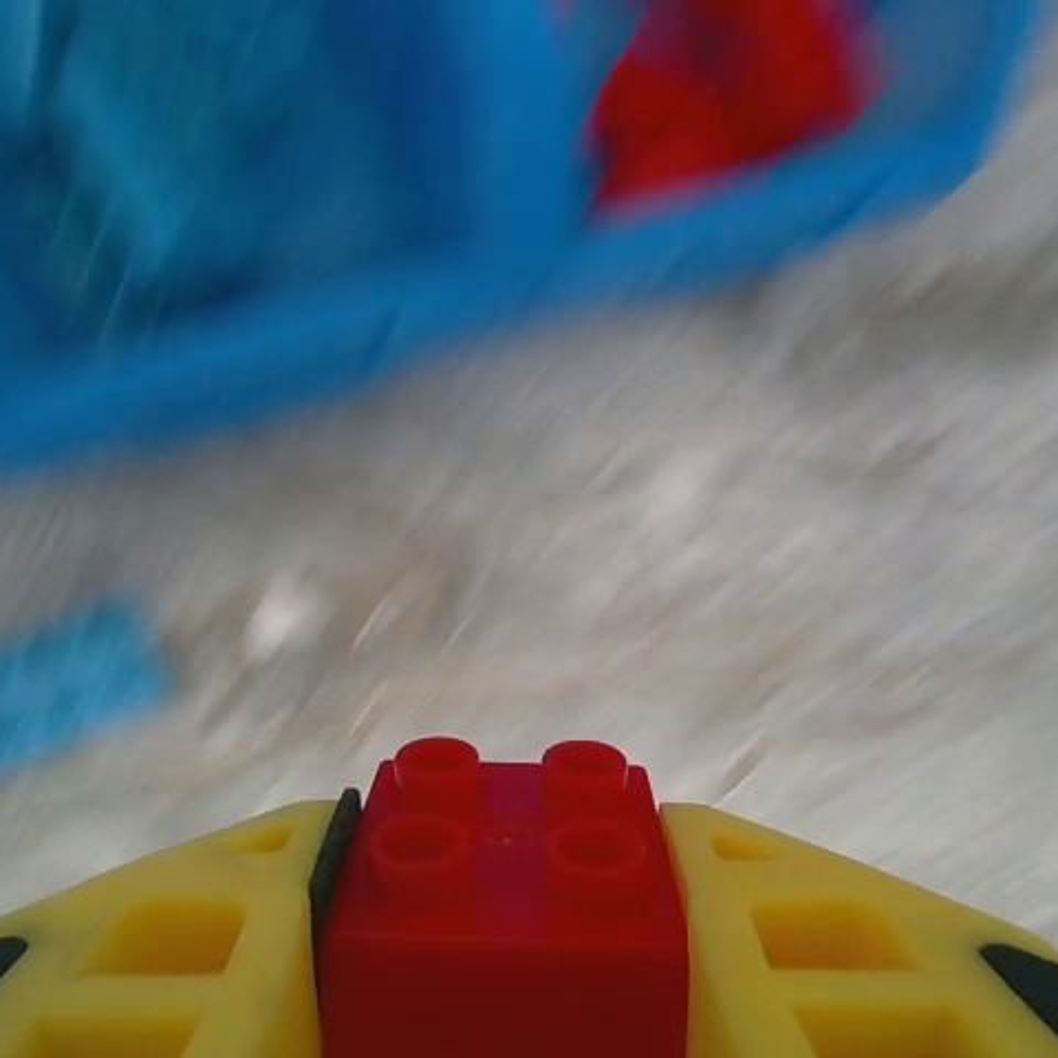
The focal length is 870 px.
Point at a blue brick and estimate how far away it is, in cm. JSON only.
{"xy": [87, 673], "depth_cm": 23.3}
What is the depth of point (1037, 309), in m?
0.320
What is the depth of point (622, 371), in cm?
29.2
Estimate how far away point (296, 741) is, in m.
0.254
